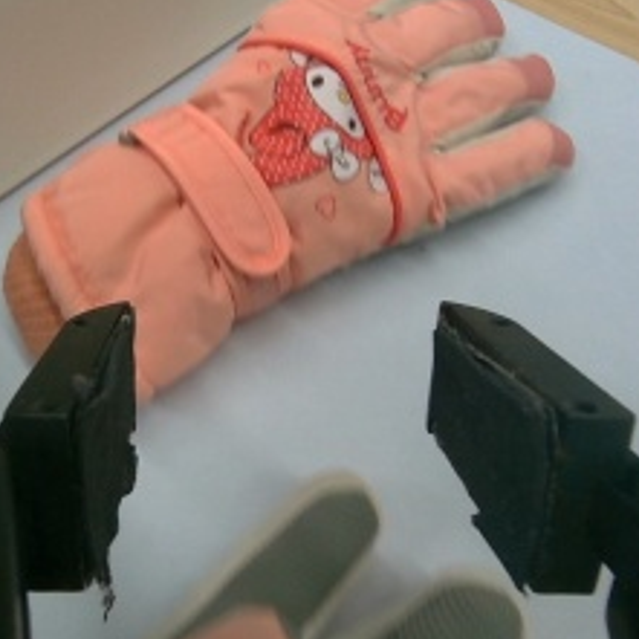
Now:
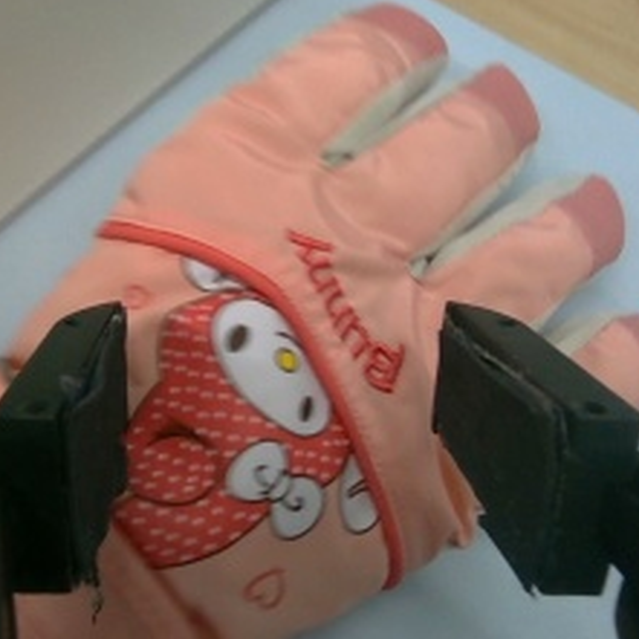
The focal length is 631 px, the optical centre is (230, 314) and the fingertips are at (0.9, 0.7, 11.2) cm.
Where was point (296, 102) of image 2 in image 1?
out of view
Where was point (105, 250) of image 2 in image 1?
[244, 52]
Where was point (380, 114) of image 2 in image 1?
out of view
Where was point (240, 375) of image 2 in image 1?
[318, 98]
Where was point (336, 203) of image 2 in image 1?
[373, 35]
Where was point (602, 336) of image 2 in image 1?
[527, 128]
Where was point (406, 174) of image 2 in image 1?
[412, 27]
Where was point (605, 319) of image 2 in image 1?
[530, 121]
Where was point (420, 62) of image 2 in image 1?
out of view
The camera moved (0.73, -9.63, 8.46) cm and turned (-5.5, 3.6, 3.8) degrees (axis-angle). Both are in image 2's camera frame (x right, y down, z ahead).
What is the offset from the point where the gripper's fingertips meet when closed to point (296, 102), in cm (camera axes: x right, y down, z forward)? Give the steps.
Same point in image 1: out of view, so can't triangulate
Depth ~ 13.1 cm
Right of the camera = (x - centre x) * depth / focal length = (296 - 230) * 13.1 / 631 = 1.4 cm
Down from the camera = (y - centre y) * depth / focal length = (102 - 314) * 13.1 / 631 = -4.4 cm
From the fingertips = (right, down, depth) - fingertips = (1.4, -4.4, 13.1) - (0.9, 0.7, 11.2) = (0.5, -5.1, 1.9) cm
Between the fingers? no
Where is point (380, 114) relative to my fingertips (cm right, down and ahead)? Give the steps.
Same point in image 1: out of view, so can't triangulate
Depth ~ 13.6 cm
Right of the camera = (x - centre x) * depth / focal length = (380 - 230) * 13.6 / 631 = 3.2 cm
Down from the camera = (y - centre y) * depth / focal length = (114 - 314) * 13.6 / 631 = -4.3 cm
From the fingertips = (right, down, depth) - fingertips = (3.2, -4.3, 13.6) - (0.9, 0.7, 11.2) = (2.3, -5.0, 2.4) cm
Between the fingers? no
